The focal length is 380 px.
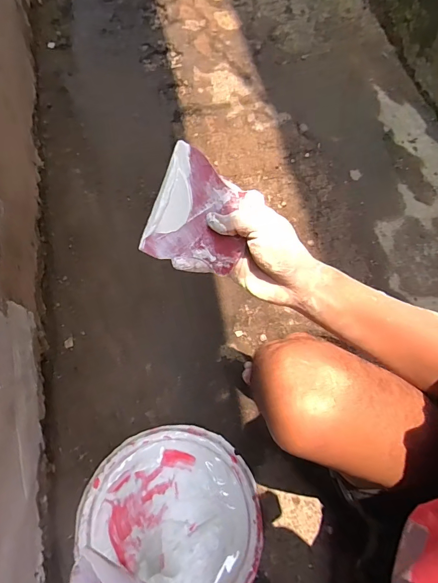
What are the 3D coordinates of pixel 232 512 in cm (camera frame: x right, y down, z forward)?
(2.4, 38.4, 64.8)

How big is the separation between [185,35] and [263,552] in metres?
1.538

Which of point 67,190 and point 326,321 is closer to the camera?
point 326,321

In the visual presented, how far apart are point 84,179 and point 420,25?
3.680 feet

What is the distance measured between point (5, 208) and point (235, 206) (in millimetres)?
517

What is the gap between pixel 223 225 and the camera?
391mm

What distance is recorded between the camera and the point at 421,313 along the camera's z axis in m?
0.414

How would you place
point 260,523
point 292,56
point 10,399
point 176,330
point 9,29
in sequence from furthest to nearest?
point 292,56 → point 9,29 → point 176,330 → point 260,523 → point 10,399

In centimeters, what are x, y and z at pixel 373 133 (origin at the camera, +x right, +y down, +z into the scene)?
(44.6, -45.7, 109.5)

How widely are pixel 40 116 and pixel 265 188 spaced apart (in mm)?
698

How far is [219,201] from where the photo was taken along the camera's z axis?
0.409m

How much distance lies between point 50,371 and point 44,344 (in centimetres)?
5.6

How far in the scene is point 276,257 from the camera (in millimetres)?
376

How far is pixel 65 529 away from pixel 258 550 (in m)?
0.335

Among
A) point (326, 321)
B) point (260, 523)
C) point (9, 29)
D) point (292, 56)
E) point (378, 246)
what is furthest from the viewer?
point (292, 56)

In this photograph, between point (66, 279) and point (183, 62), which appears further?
point (183, 62)

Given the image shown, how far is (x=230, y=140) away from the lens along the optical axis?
1.113 meters

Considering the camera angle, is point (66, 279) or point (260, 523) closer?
point (260, 523)

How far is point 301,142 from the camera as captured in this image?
110.1 centimetres

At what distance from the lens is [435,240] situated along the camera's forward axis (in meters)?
0.924

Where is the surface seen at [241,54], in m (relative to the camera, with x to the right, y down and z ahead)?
(0.076, -0.803, 1.296)

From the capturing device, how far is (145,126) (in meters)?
1.158

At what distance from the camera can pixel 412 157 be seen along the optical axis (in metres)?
1.075
